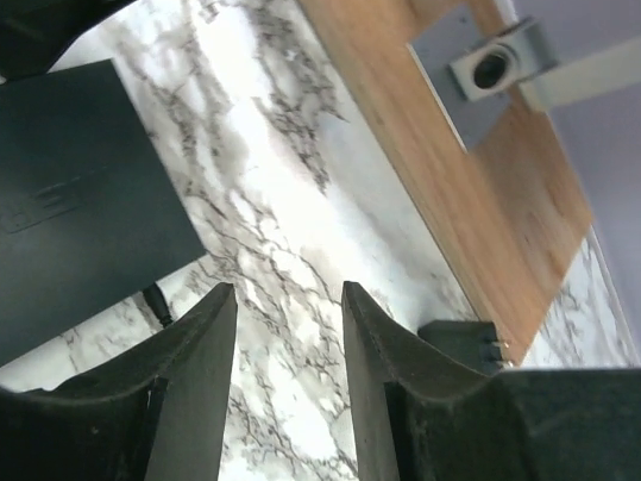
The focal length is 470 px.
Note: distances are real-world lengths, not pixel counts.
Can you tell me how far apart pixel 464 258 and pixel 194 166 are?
0.719ft

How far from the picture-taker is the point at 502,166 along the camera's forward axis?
41.3 cm

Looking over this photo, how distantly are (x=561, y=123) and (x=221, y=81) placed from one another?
1.348ft

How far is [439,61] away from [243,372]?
278 mm

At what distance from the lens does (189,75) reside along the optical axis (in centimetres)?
25.5

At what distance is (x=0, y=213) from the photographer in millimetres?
173

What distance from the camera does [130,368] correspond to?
0.081 m

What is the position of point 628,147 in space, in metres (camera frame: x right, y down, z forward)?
(0.324, -0.098, 0.493)

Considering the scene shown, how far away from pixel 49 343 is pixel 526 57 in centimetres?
35.0

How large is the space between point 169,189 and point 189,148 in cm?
4.4

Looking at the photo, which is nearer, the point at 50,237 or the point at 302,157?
the point at 50,237

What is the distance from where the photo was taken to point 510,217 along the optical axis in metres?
0.411

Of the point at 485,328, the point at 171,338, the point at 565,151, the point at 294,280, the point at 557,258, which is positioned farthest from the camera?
the point at 565,151

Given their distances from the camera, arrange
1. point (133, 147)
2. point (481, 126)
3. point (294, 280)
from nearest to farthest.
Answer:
point (133, 147) → point (294, 280) → point (481, 126)

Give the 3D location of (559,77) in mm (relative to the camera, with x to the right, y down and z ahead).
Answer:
(169, -115, 330)

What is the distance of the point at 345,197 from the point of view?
12.40 inches

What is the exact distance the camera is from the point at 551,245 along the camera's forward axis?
447mm

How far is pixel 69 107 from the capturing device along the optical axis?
19.2 cm

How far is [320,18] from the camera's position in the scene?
0.308 m

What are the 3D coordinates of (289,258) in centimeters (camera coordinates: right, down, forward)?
(-1.9, 1.1, 28.2)

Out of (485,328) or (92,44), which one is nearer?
(92,44)

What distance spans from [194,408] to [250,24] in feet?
0.840

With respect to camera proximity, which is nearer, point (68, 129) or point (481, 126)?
point (68, 129)
